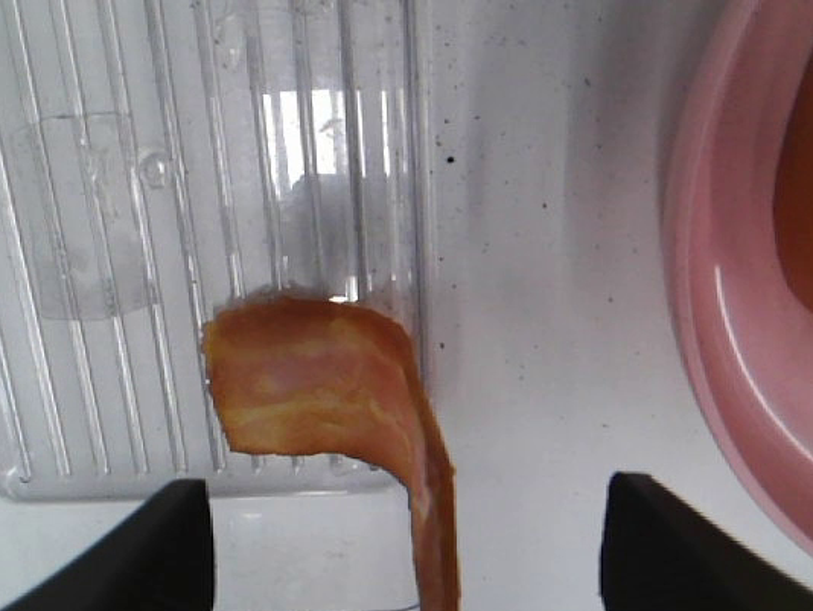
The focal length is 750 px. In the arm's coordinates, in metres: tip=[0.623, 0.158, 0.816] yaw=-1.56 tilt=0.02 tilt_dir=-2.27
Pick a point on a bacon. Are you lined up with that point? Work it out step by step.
Bacon: at (311, 377)
Where the gripper would land: (401, 442)
Gap right in the picture: about -0.022 m
Gap up in the picture: about -0.011 m (as if seen from straight overhead; perspective puts the point's pixel above the landing spot)
Picture right, in the arm's axes = (cos(yaw), sin(yaw)) = (cos(-1.56), sin(-1.56)) = (0.011, -1.000)
Picture up, in the arm's axes = (-sin(yaw), cos(yaw)) = (1.000, 0.011)
Move = gap right * picture right + gap up * picture up = -0.022 * (0.011, -1.000) + (-0.011) * (1.000, 0.011) = (-0.011, 0.022) m
Target = tip + move = (0.623, 0.158) + (-0.011, 0.022) = (0.612, 0.180) m
Distance to move = sqrt((-0.011)^2 + 0.022^2) = 0.025 m
Lined up (within 0.02 m)? 0.025 >= 0.02, so no
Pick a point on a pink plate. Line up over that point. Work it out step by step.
Pink plate: at (795, 392)
Where the gripper would land: (401, 442)
Gap right in the picture: about 0.104 m
Gap up in the picture: about -0.011 m (as if seen from straight overhead; perspective puts the point's pixel above the landing spot)
Picture right, in the arm's axes = (cos(yaw), sin(yaw)) = (cos(-1.56), sin(-1.56)) = (0.011, -1.000)
Picture up, in the arm's axes = (-sin(yaw), cos(yaw)) = (1.000, 0.011)
Move = gap right * picture right + gap up * picture up = 0.104 * (0.011, -1.000) + (-0.011) * (1.000, 0.011) = (-0.010, -0.104) m
Target = tip + move = (0.623, 0.158) + (-0.010, -0.104) = (0.613, 0.054) m
Distance to move = sqrt((-0.010)^2 + (-0.104)^2) = 0.104 m
Lined up before the move (within 0.02 m)? 0.104 >= 0.02, so no
